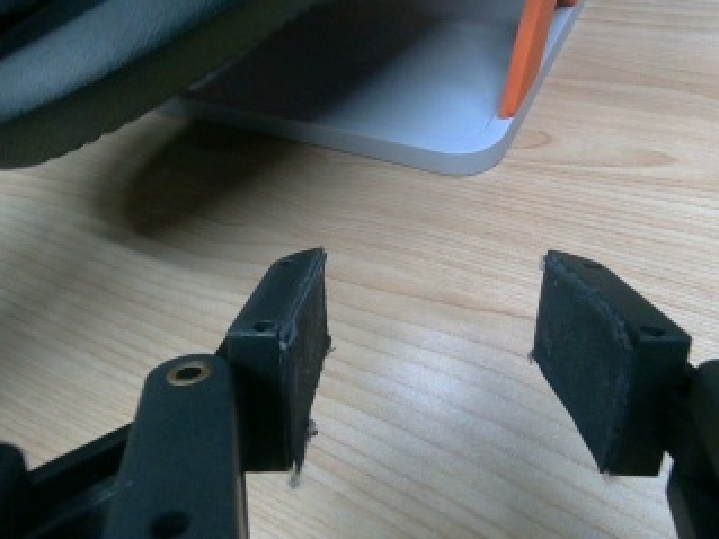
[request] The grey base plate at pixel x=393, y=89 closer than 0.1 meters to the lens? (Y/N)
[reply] N
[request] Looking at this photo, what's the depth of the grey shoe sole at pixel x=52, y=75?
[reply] Approximately 0.136 meters.
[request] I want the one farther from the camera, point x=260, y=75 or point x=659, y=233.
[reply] It's point x=260, y=75.
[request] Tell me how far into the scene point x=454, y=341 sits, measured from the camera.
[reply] Looks like 0.166 meters.
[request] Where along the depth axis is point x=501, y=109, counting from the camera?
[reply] I'd say 0.214 meters.
